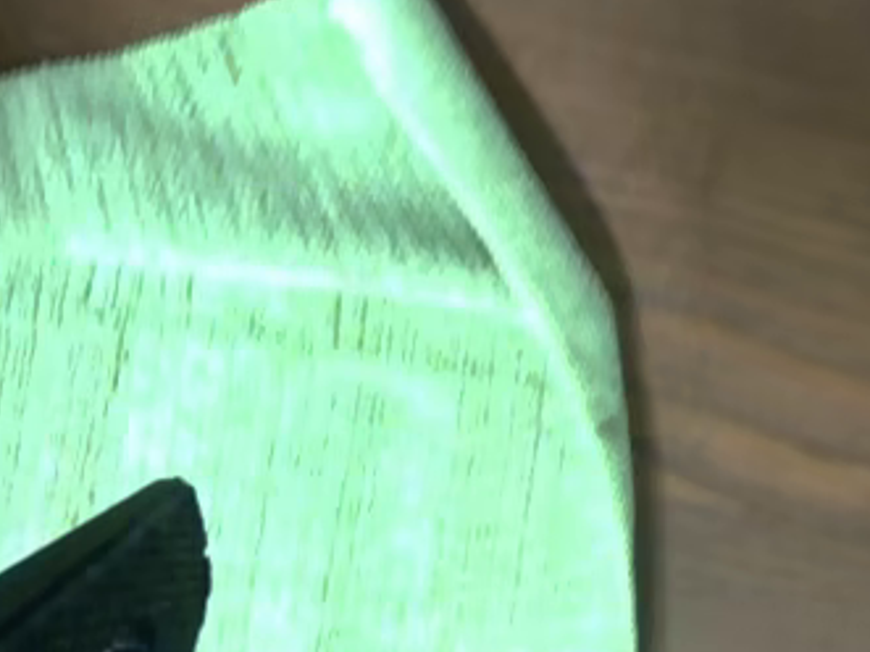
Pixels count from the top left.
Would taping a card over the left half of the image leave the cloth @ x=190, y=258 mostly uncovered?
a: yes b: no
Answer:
b
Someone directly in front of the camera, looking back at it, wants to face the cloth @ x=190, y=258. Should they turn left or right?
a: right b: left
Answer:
a
